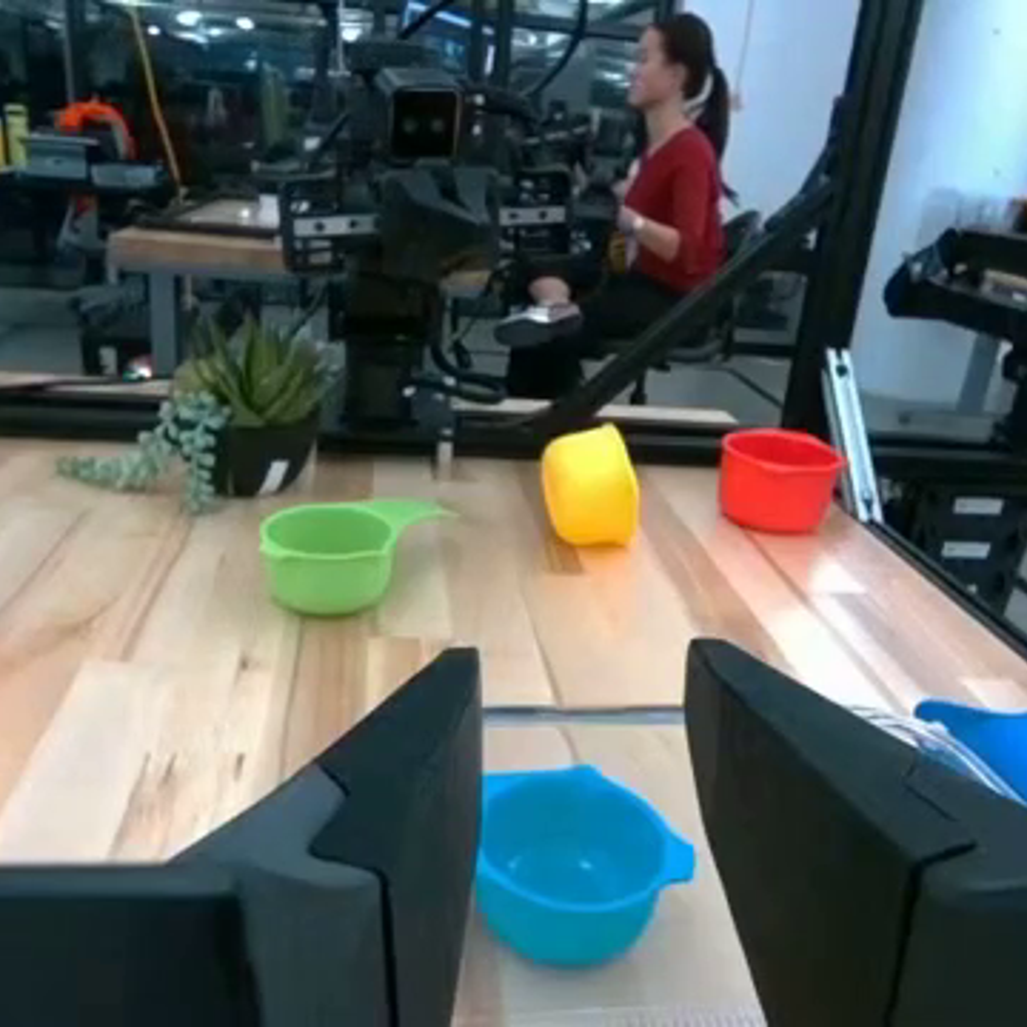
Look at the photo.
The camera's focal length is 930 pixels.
With the light-blue cup at (x=580, y=857) as the reference, the red cup at (x=783, y=469) lies to the right in the picture.
Pushing the light-blue cup at (x=580, y=857) to the small potted plant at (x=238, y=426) moves it, in depth from the camera, farther
For the red cup at (x=783, y=469) to get to the small potted plant, it must be dragged across the image to the left.
Pushing the red cup at (x=783, y=469) to the light-blue cup at (x=580, y=857) moves it, in depth from the camera, closer
